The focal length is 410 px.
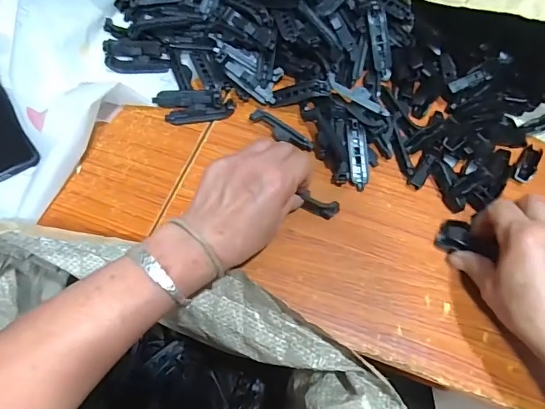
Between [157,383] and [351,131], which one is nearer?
[351,131]

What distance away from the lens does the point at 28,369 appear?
255 mm

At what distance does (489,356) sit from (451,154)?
0.195 metres

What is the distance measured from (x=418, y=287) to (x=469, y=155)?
14.7 cm

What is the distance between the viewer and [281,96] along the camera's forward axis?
0.447 metres

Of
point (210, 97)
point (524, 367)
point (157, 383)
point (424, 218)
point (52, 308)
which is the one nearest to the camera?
point (52, 308)

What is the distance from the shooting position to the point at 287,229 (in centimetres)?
39.8

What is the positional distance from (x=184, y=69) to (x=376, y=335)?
1.141 ft

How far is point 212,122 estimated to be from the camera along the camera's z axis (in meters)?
0.452

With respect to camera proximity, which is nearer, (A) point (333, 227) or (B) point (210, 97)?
(A) point (333, 227)

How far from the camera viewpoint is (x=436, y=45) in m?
0.448

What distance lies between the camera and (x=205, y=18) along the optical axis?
48.4 cm

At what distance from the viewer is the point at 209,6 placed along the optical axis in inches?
18.91

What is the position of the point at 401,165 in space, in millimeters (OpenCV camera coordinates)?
(136, -41, 429)

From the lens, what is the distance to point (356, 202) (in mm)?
414

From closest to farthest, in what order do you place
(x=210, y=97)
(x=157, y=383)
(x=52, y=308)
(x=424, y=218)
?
1. (x=52, y=308)
2. (x=424, y=218)
3. (x=210, y=97)
4. (x=157, y=383)

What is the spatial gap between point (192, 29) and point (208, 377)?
0.424 m

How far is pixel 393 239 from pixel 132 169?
273 millimetres

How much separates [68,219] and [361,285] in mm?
289

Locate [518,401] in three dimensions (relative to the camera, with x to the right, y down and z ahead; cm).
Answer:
(20.0, 16.0, 33.5)

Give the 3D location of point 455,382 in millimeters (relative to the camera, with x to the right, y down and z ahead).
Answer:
(152, 147, 342)

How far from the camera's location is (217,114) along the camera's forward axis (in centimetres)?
44.6

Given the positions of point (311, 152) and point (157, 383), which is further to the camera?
point (157, 383)
